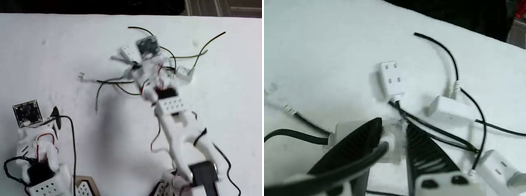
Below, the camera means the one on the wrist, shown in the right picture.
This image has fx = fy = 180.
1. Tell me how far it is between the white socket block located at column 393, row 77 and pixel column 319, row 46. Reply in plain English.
12.3 cm or so.
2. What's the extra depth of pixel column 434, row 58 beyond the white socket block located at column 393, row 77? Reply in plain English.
Estimated 4.8 cm.
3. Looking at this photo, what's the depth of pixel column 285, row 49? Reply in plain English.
26.1 cm or so.
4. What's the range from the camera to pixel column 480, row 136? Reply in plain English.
Approximately 23.8 cm.
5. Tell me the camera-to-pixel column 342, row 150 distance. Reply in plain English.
9.9 cm.
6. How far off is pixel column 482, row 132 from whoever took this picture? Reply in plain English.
I'd say 24.1 cm.
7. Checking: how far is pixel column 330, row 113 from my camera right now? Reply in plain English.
The camera is 22.8 cm from pixel column 330, row 113.
